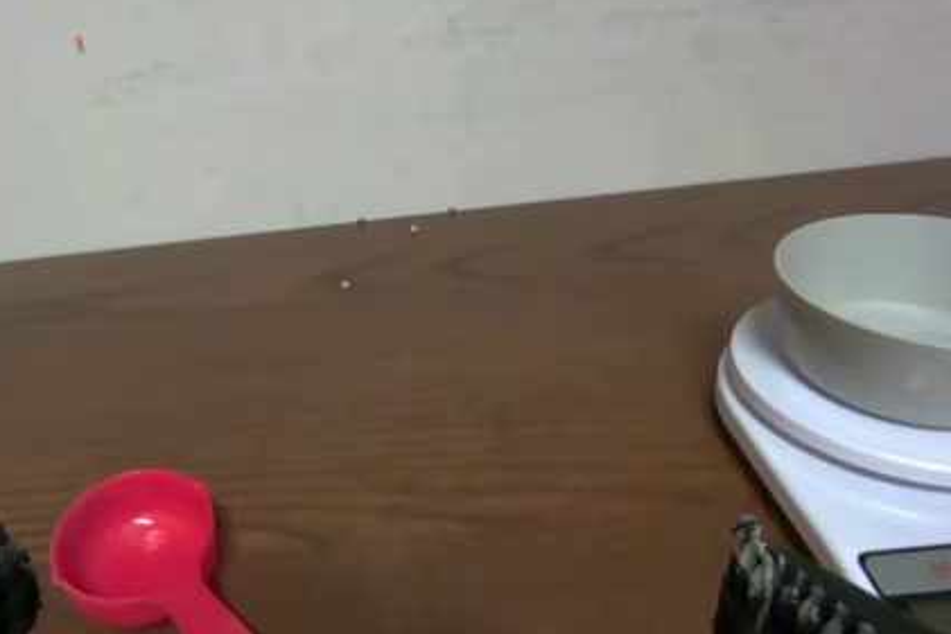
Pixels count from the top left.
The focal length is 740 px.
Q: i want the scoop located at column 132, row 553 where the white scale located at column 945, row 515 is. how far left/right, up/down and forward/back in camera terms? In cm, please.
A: Right 32 centimeters, then up 3 centimeters, then back 4 centimeters
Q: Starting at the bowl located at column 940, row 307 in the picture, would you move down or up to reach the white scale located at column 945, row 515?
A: Down
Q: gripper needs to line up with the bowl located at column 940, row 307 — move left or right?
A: Right
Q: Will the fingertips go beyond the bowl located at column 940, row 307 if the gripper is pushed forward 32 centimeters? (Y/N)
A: Y
